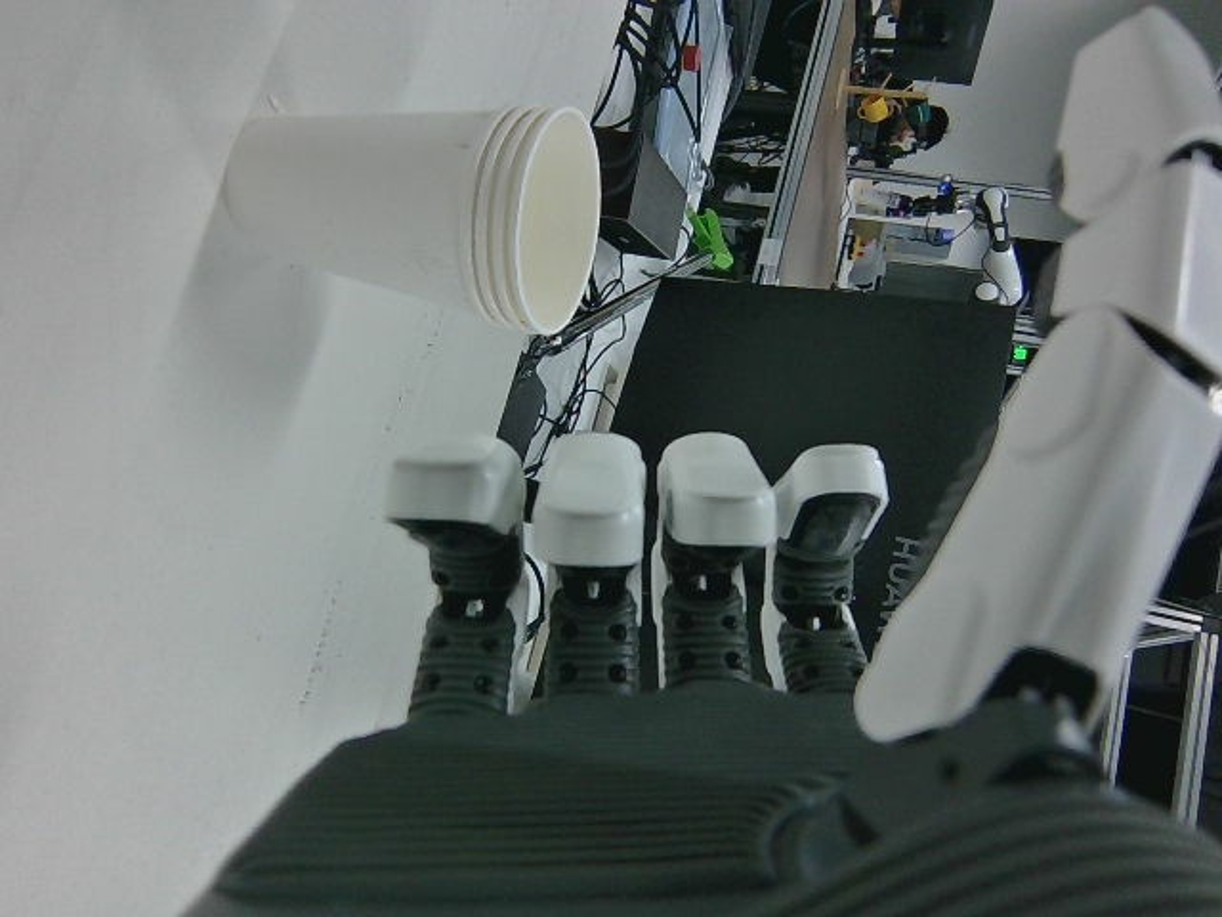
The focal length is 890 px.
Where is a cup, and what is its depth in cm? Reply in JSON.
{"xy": [455, 209], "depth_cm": 28.7}
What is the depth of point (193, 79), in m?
0.30
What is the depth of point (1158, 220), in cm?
8.6
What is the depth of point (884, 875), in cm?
6.6
